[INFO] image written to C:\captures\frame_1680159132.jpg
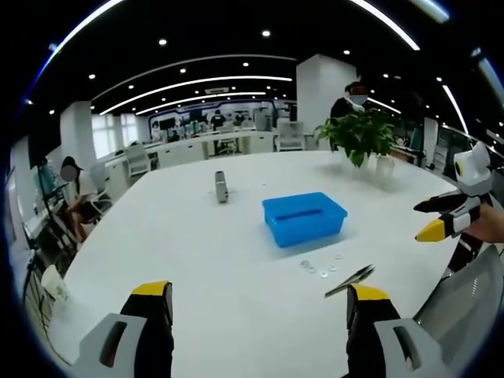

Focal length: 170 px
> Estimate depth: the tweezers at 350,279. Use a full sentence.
The picture puts the tweezers at 350,279 at a depth of 241 mm.
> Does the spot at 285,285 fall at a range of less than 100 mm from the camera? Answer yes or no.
No
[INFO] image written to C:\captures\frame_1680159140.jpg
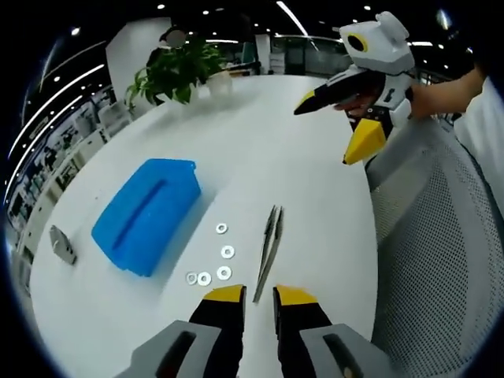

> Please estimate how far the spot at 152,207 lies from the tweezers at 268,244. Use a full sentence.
The real-world distance between the spot at 152,207 and the tweezers at 268,244 is approximately 199 mm.
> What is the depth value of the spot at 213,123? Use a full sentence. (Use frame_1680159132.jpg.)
From the lens, the spot at 213,123 is about 4728 mm away.
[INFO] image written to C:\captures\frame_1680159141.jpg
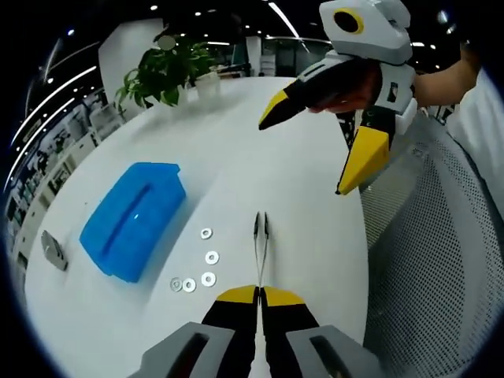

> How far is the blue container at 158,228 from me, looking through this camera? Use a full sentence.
From the lens, the blue container at 158,228 is about 186 mm away.
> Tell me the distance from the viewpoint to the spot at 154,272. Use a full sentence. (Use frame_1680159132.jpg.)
Looking through the camera, the spot at 154,272 is about 261 mm away.
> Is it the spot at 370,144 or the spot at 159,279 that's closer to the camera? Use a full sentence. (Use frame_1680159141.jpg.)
Weighing the spot at 370,144 against the spot at 159,279 for camera distance, the nearer is the spot at 370,144.
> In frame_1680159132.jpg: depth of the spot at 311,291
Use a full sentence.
Along the camera's viewing axis, the spot at 311,291 is 233 mm out.
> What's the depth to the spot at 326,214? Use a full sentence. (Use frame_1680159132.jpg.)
The camera is separated from the spot at 326,214 by 410 mm.
